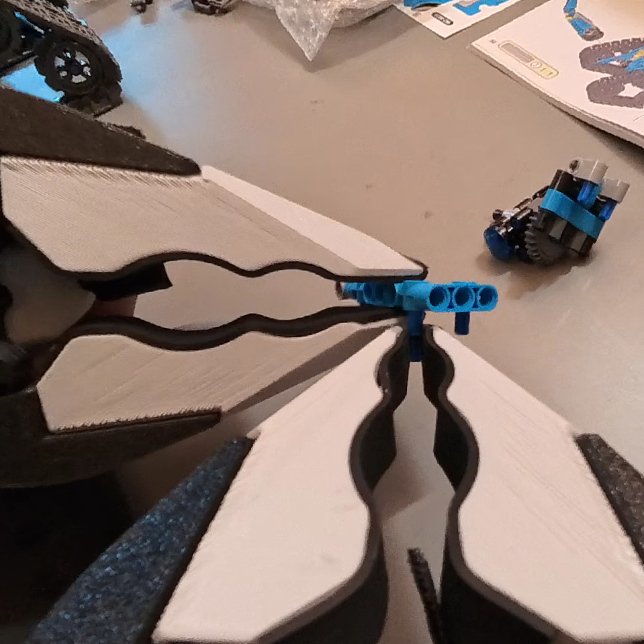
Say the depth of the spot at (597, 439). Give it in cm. Maybe 8.4 cm.
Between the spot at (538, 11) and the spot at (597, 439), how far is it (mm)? It comes to 350 mm.
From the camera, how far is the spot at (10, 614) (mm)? Its depth is about 186 mm.
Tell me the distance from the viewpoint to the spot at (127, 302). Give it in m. Around 0.193 m.
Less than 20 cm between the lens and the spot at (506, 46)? No.
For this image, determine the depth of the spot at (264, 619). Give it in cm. Roughly 6.4 cm from the viewpoint.
